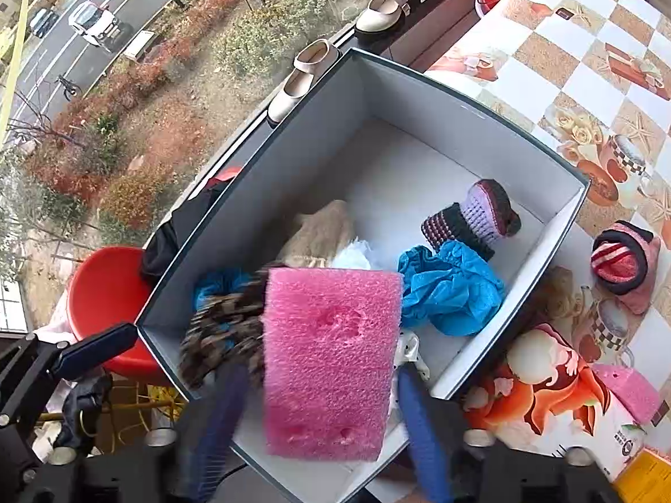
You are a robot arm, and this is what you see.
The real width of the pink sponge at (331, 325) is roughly 40mm.
